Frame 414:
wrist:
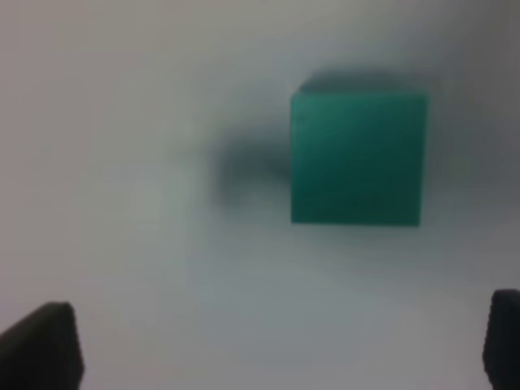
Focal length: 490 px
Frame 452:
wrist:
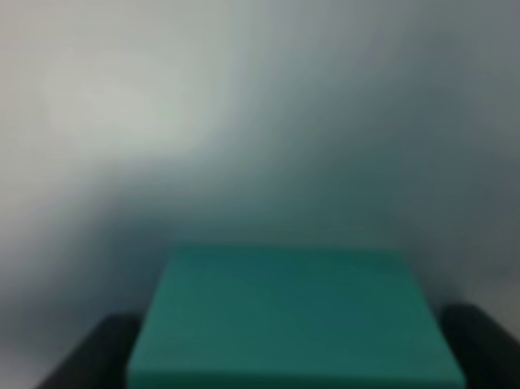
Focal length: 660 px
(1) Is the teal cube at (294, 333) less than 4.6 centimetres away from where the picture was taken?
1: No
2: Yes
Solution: 1
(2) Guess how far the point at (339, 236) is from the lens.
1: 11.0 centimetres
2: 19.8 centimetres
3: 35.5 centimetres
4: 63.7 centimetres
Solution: 1
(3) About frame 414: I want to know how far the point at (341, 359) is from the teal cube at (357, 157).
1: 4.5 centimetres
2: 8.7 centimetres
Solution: 2
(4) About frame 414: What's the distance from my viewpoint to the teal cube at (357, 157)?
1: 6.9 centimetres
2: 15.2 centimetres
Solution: 2
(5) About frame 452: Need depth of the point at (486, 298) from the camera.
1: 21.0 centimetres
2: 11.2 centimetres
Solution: 2
